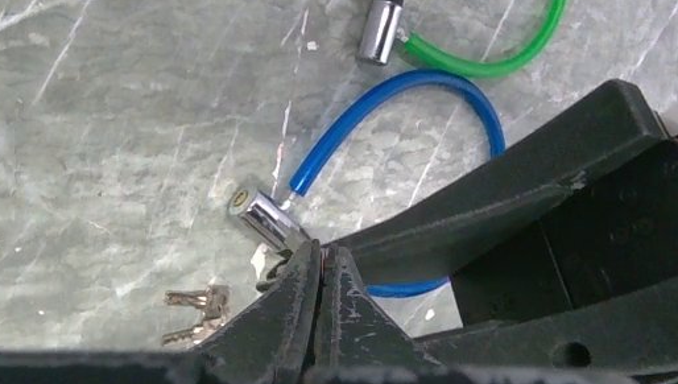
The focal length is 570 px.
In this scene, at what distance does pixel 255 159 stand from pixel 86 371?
323 mm

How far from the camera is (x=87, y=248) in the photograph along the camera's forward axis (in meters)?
0.303

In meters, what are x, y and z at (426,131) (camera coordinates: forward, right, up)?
(0.440, 0.068, 0.047)

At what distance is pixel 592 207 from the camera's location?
167 millimetres

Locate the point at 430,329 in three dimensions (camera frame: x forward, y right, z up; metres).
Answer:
(0.481, 0.078, -0.116)

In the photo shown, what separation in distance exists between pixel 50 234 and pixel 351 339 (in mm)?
254

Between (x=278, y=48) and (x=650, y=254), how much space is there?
25.5cm

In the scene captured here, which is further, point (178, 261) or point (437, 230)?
point (178, 261)

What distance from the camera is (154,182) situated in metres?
0.319

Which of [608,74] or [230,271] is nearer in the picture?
[230,271]

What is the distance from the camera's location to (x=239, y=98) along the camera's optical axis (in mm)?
341

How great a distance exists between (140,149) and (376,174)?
171mm

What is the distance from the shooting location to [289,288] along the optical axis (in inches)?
4.26

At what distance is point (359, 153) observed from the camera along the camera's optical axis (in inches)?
15.88

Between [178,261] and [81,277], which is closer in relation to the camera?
[81,277]

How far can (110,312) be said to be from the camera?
31.6 cm

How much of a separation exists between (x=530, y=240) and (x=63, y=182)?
0.753 feet

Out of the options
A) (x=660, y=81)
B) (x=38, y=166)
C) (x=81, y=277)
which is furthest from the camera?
(x=660, y=81)

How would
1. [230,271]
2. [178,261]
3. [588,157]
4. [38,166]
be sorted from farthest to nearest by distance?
[230,271], [178,261], [38,166], [588,157]

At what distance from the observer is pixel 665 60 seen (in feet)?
2.164

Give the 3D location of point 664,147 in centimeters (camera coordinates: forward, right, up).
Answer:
(15.3, 8.9, 1.2)

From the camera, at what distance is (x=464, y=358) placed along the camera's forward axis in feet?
0.505

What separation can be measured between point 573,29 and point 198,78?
1.250 feet
